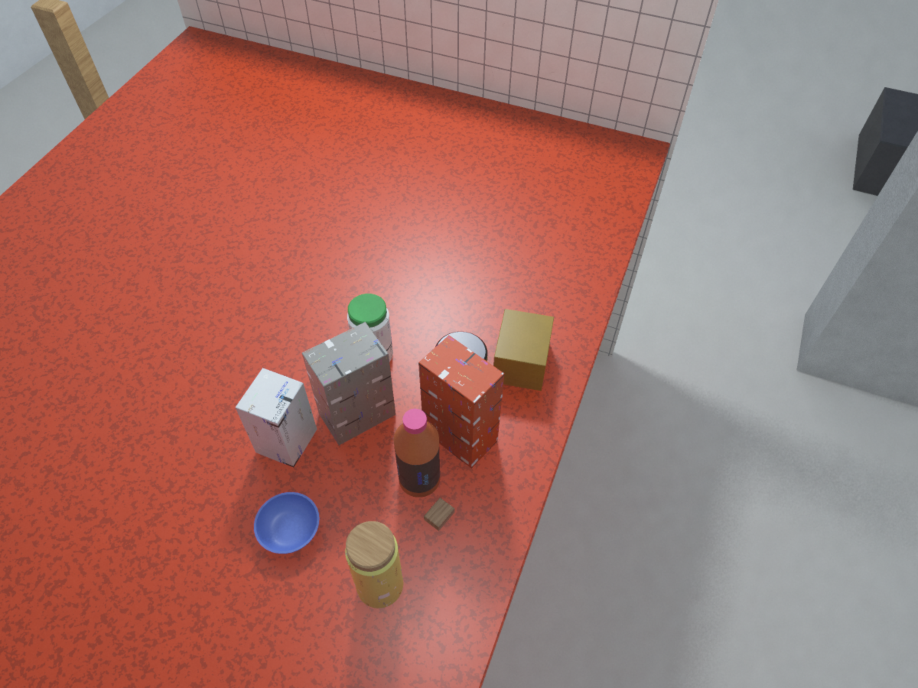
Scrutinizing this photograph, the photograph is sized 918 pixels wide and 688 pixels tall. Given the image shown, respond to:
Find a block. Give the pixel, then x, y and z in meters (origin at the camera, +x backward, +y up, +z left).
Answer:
(439, 514), at (-1.022, -0.236, 0.027)

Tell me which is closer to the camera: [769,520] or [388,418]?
[388,418]

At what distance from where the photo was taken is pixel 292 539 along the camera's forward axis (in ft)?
3.317

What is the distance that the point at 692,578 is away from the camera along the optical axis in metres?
1.751

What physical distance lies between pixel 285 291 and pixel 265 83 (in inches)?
24.24

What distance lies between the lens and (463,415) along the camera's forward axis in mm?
981

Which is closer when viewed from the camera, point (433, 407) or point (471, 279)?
point (433, 407)

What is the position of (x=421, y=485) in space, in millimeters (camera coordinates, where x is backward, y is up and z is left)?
(-1024, -197, 51)

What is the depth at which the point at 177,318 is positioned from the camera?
4.076 ft

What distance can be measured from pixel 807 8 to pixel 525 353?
9.756ft

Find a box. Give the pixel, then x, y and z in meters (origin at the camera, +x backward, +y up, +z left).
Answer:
(523, 348), at (-1.122, -0.008, -0.098)

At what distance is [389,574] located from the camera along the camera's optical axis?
0.875 metres

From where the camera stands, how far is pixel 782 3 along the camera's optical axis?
3.278 meters

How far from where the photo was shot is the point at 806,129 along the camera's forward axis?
2.753 m

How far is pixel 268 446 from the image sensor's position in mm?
1055

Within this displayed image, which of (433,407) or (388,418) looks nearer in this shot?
(433,407)

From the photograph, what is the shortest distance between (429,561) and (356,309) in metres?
0.377

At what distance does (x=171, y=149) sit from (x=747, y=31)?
8.577 feet

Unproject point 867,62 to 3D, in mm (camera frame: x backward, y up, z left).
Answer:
(-3014, 1150, -1665)
